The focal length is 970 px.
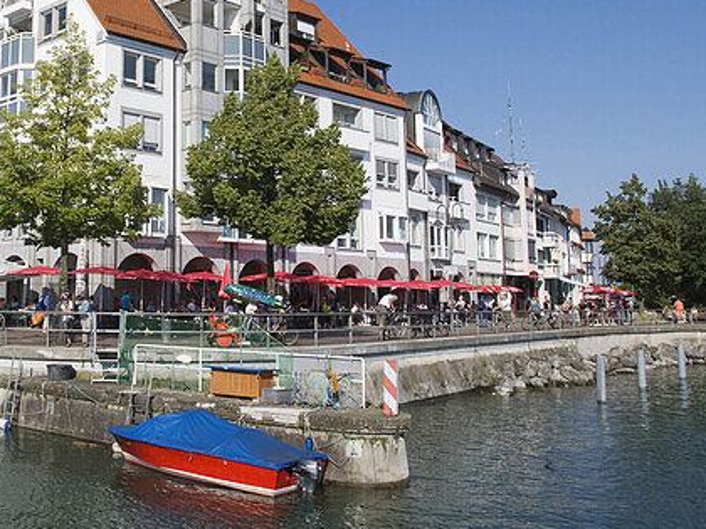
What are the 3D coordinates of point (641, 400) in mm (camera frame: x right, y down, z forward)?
(12797, 5987, 50245)

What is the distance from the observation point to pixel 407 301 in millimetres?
61447

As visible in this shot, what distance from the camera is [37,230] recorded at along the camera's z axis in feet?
122

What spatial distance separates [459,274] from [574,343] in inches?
540

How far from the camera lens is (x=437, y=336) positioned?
4630 cm

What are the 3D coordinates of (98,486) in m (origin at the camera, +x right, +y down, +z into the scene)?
(-6.07, 5.29, 23.32)

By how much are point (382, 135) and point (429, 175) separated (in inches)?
333

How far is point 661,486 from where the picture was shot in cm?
2823

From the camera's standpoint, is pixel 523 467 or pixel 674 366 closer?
pixel 523 467

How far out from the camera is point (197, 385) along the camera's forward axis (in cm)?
2891

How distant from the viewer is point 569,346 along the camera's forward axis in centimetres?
5858

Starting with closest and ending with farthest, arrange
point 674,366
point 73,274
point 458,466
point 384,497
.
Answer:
point 384,497 < point 458,466 < point 73,274 < point 674,366

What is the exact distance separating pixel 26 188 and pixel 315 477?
17.7 meters

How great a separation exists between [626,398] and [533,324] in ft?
37.3

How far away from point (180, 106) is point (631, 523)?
2989cm

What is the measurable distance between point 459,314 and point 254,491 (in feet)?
106

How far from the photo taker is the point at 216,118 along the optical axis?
42.7 meters

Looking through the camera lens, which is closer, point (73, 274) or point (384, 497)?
point (384, 497)

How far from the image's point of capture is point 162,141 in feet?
149

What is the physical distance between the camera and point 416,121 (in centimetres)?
6516

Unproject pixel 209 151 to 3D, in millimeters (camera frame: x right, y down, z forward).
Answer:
(-6041, -4746, 40900)

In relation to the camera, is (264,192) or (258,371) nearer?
(258,371)

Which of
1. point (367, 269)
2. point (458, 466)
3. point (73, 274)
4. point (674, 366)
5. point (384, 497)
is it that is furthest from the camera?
point (674, 366)
